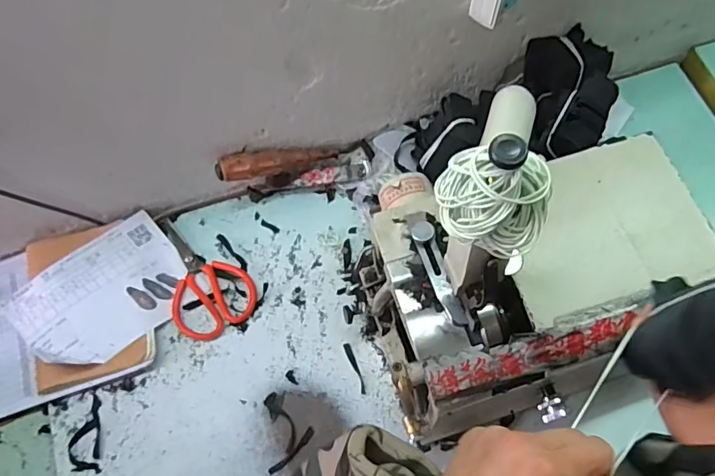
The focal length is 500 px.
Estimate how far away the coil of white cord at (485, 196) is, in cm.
32.5
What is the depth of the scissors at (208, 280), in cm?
67.6
